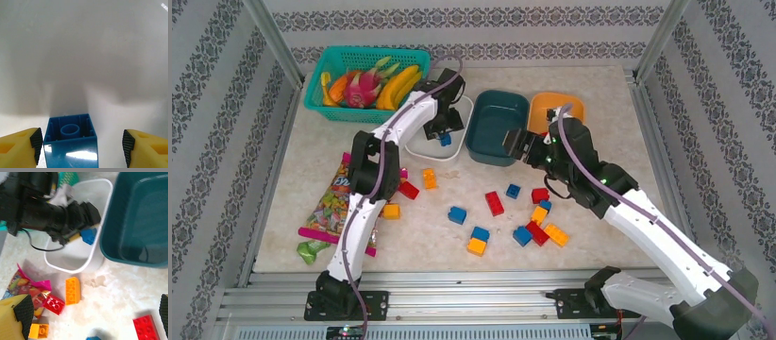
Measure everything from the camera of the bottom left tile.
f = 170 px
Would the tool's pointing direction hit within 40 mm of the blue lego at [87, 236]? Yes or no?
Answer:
no
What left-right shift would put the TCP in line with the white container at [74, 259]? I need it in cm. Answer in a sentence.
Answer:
I need to move sideways to line up with the white container at [74, 259], and the move is 5.8 cm to the left.
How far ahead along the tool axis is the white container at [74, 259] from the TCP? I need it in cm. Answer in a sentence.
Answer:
The approach-axis offset between the TCP and the white container at [74, 259] is 32.3 cm.
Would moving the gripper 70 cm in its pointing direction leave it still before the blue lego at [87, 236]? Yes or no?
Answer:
no
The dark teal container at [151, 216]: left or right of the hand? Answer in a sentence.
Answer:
Relative to the end effector, the dark teal container at [151, 216] falls on the right.
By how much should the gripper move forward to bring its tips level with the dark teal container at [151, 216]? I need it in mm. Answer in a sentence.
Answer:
In the pointing direction, the distance still to close between the jaws and the dark teal container at [151, 216] is 293 mm.
